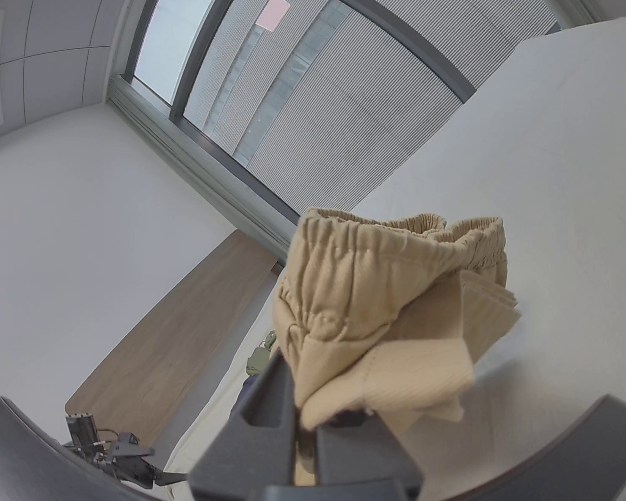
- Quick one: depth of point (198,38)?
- Approximately 101.9 cm
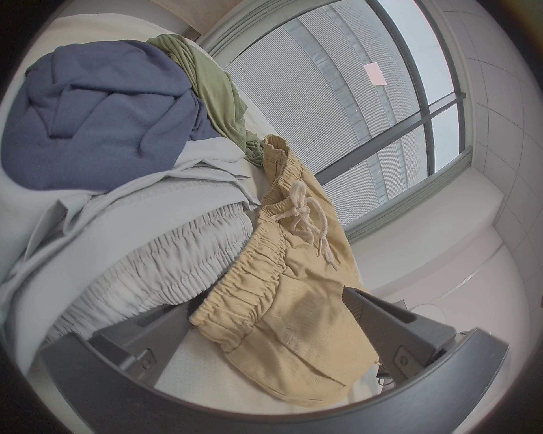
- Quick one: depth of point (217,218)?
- Approximately 7.8 cm
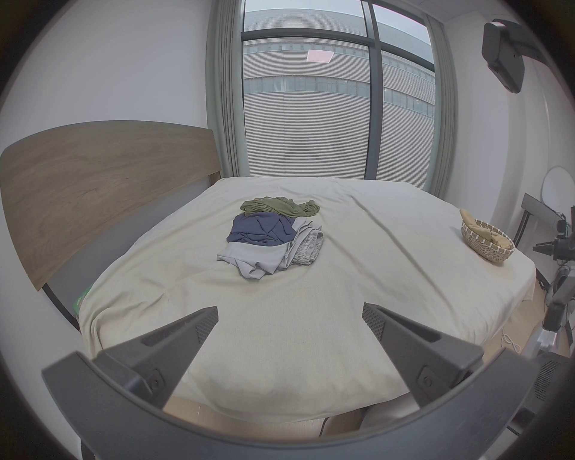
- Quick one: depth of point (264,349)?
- Approximately 20.5 cm
